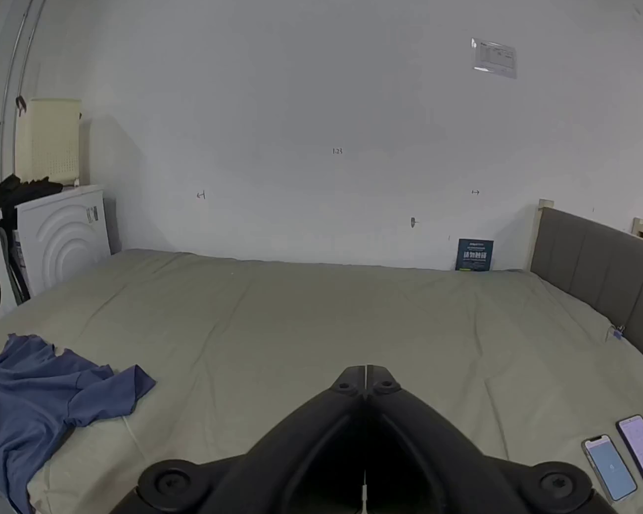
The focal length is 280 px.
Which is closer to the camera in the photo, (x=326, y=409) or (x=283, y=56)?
(x=326, y=409)

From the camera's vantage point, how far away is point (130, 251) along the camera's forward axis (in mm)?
1253

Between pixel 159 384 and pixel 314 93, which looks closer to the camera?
pixel 159 384

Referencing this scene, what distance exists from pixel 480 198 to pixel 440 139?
32.5 cm

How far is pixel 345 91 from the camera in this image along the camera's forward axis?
1046 mm

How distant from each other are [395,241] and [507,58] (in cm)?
104.1

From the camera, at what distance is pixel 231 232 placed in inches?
51.45

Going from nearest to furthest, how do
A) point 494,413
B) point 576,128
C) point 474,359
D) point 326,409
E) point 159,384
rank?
point 326,409 < point 494,413 < point 159,384 < point 474,359 < point 576,128

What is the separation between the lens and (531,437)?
1.062 feet

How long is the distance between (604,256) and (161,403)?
123.4cm

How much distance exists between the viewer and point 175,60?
107.9cm

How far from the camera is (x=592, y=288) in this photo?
2.020ft

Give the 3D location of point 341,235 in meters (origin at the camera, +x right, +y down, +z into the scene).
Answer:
(0.086, -0.093, 1.239)

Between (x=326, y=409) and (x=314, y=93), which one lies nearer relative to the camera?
(x=326, y=409)

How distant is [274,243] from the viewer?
129.2cm

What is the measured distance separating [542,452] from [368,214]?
1.058 meters

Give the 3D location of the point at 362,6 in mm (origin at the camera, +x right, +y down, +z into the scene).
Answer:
(130, -1105, 900)

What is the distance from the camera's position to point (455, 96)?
0.978m

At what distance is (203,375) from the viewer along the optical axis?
52.1 centimetres

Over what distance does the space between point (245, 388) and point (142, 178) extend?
4.335 ft

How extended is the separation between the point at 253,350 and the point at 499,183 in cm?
118.7

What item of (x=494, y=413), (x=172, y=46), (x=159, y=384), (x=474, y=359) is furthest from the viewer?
(x=172, y=46)

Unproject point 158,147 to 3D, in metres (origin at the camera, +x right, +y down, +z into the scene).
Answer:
(-0.858, -0.543, 1.232)
